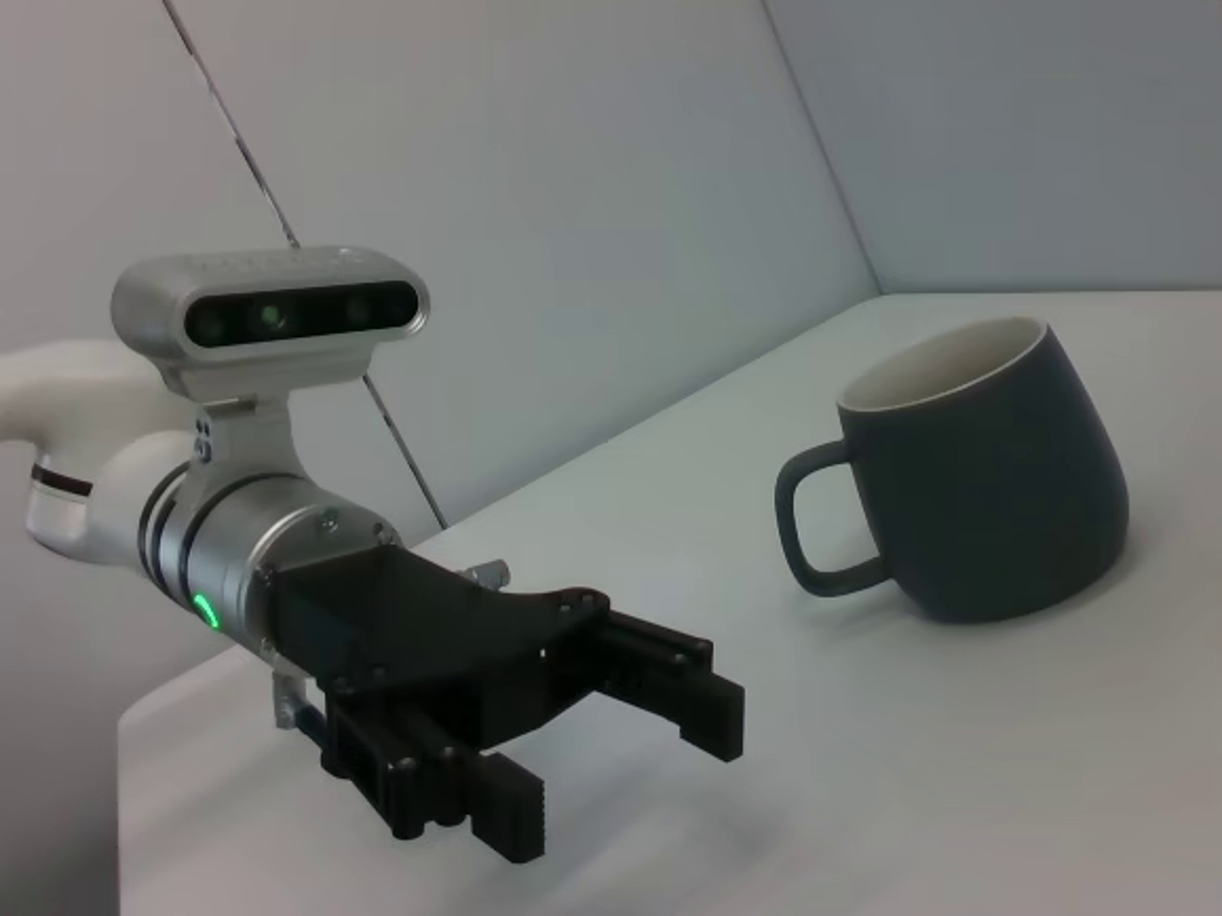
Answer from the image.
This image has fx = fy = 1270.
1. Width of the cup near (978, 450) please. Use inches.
5 in
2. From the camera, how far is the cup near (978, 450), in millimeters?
442 mm
